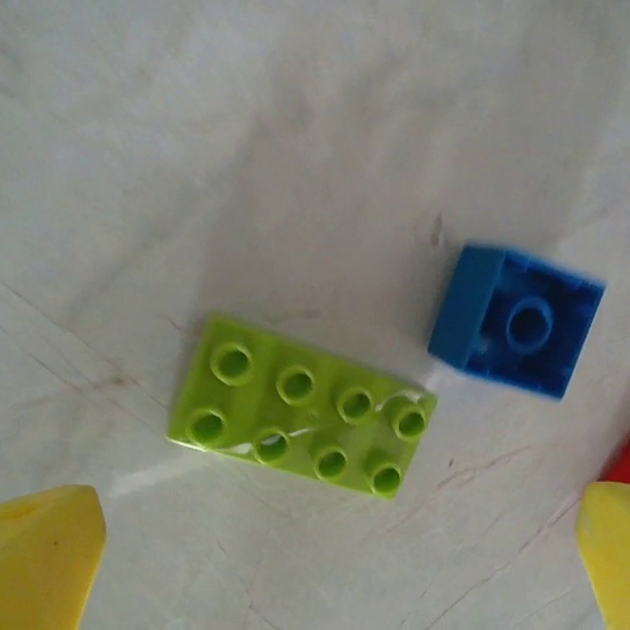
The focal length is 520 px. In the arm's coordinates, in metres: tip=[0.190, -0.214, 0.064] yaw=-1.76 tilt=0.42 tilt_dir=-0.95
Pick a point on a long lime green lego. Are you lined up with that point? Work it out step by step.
Long lime green lego: at (265, 399)
Spot straight below the gripper: (295, 440)
Offset right in the image ≈ -0.007 m
Offset up in the image ≈ 0.011 m
Image right, in the arm's axes = (cos(yaw), sin(yaw)) = (cos(-1.76), sin(-1.76)) = (-0.188, -0.982)
Image up, in the arm's axes = (-sin(yaw), cos(yaw)) = (0.982, -0.188)
Move = offset right · image right + offset up · image up = -0.007 · (-0.188, -0.982) + 0.011 · (0.982, -0.188) = (0.012, 0.005) m
Goal = tip + move = (0.190, -0.214) + (0.012, 0.005) = (0.202, -0.209) m
Distance to move = √(0.012² + 0.005²) = 0.013 m
Lined up (within 0.02 m)? 0.013 < 0.02, so yes
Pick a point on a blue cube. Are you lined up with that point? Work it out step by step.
Blue cube: at (516, 315)
Spot straight below the gripper: (295, 440)
Offset right in the image ≈ 0.057 m
Offset up in the image ≈ 0.028 m
Image right, in the arm's axes = (cos(yaw), sin(yaw)) = (cos(-1.76), sin(-1.76)) = (-0.188, -0.982)
Image up, in the arm's axes = (-sin(yaw), cos(yaw)) = (0.982, -0.188)
Move = offset right · image right + offset up · image up = 0.057 · (-0.188, -0.982) + 0.028 · (0.982, -0.188) = (0.017, -0.061) m
Goal = tip + move = (0.190, -0.214) + (0.017, -0.061) = (0.207, -0.275) m
Distance to move = √(0.017² + (-0.061)²) = 0.063 m
Lined up (within 0.02 m)? 0.063 ≥ 0.02, so no
